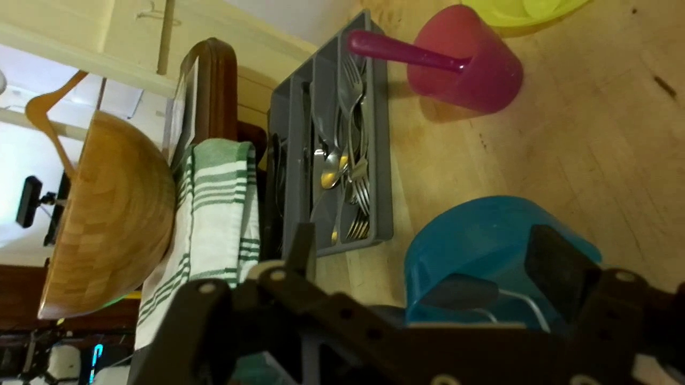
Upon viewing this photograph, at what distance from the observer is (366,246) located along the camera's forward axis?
455 mm

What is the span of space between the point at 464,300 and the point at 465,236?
1.94 inches

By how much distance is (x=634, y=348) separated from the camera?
8.1 cm

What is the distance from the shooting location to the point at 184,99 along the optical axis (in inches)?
26.96

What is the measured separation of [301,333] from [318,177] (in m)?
0.483

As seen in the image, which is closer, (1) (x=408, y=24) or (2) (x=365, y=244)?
(2) (x=365, y=244)

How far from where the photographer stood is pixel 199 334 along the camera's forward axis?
0.090 metres

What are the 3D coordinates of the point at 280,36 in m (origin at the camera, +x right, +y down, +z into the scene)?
(-0.179, -0.434, 1.078)

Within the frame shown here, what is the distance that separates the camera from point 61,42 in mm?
680

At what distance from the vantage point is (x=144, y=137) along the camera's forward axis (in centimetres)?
55.1

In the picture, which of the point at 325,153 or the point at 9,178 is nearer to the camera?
the point at 325,153

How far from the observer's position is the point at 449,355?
8.1 centimetres

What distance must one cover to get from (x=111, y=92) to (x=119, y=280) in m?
2.301

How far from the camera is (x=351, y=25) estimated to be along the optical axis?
547 mm

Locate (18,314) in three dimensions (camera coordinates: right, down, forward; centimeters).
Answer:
(-311.9, 114.6, 374.7)

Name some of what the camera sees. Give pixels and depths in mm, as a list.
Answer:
- bowl [476, 219]: 232 mm

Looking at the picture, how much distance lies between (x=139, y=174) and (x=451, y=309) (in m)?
0.421

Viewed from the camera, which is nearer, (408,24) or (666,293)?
(666,293)
